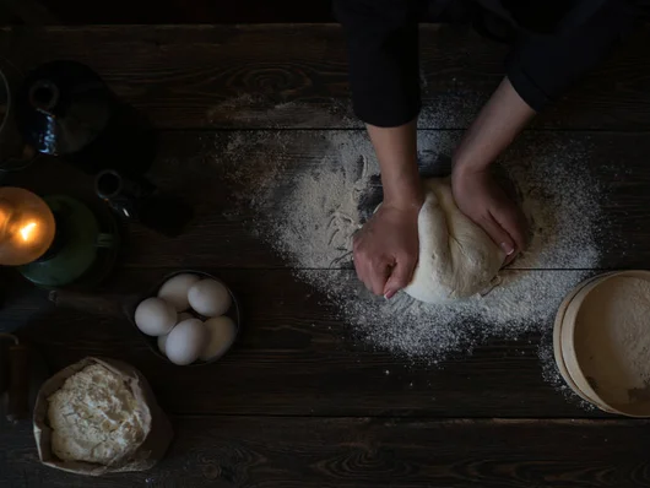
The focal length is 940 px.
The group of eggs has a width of 19cm.
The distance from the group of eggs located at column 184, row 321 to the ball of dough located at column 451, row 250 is 51cm.
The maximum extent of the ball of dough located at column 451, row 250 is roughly 22cm.
